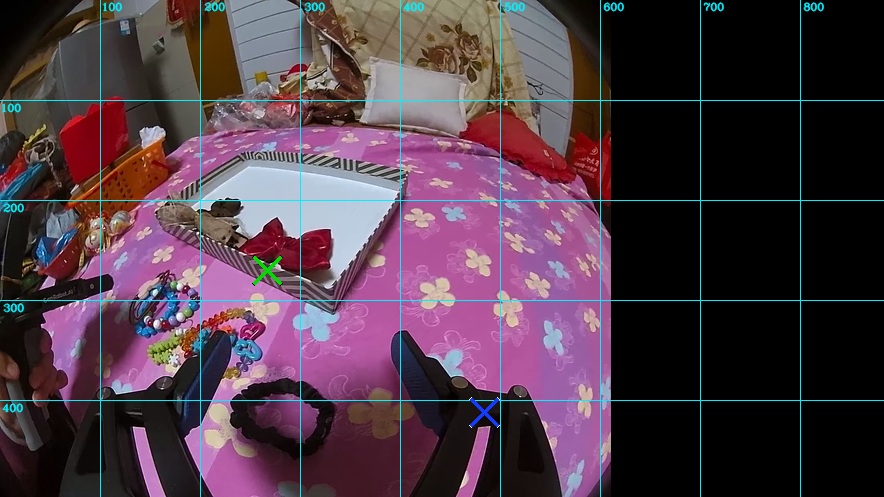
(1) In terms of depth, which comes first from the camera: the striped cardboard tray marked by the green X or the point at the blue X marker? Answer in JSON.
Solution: {"value": "point at the blue X marker"}
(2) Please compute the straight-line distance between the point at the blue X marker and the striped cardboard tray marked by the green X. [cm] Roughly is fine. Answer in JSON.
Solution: {"value_cm": 19}
